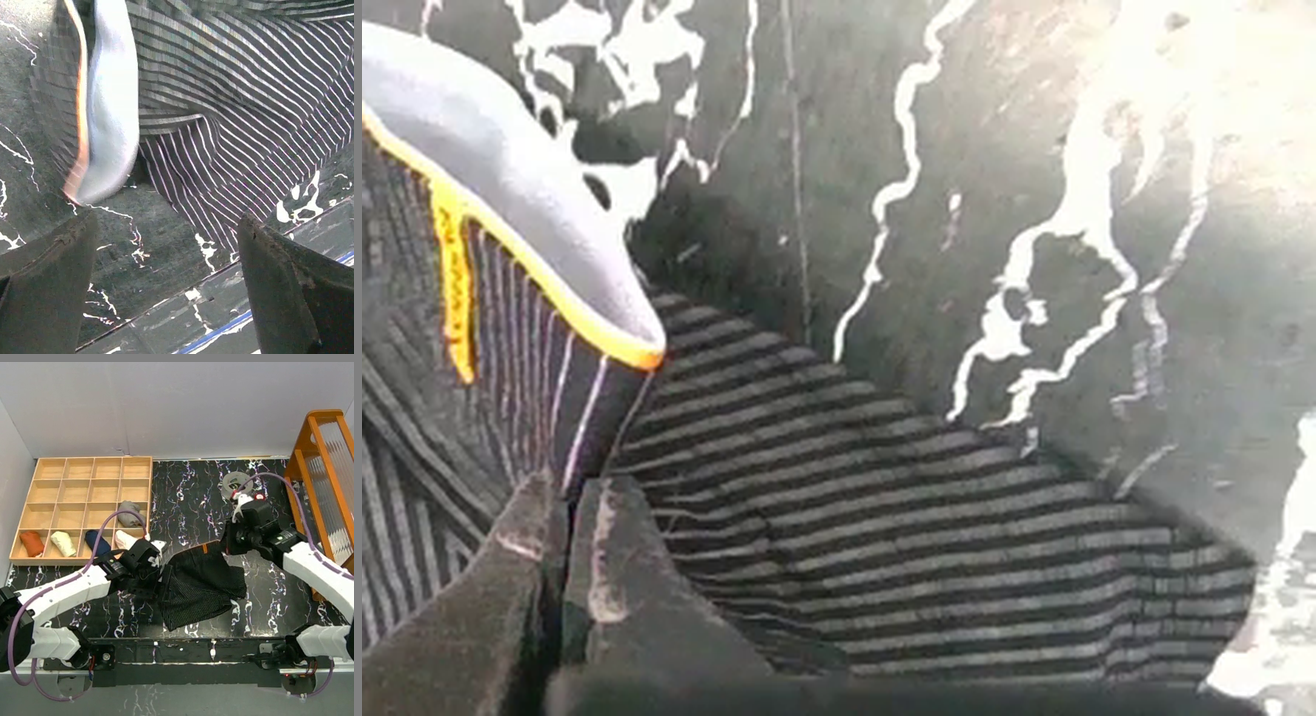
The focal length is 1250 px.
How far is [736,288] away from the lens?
0.273 m

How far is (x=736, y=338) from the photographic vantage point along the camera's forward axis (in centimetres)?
27.1

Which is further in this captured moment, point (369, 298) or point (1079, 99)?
point (369, 298)

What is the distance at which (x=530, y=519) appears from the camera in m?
0.122

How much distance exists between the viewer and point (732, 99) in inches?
10.53

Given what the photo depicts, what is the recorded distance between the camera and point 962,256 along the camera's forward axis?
26.2 centimetres

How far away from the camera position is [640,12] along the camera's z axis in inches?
10.60

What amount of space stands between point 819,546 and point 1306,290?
10.8cm

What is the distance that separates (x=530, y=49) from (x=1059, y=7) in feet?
0.378

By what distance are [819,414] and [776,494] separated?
2.0cm

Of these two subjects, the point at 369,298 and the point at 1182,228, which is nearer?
the point at 1182,228

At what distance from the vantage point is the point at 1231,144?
9.78 inches

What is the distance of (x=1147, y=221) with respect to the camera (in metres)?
0.253

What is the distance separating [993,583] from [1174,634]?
3.6cm

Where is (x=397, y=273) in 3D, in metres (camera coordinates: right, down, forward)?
(-0.100, -0.019, 0.270)

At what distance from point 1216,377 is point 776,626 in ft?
0.342

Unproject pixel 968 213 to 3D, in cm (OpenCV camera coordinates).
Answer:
(2.5, -2.9, 26.0)

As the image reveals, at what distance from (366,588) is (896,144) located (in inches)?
6.39

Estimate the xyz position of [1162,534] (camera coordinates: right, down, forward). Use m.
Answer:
(0.063, 0.035, 0.259)

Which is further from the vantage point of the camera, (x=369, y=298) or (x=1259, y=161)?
(x=369, y=298)

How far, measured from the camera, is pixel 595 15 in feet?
0.891
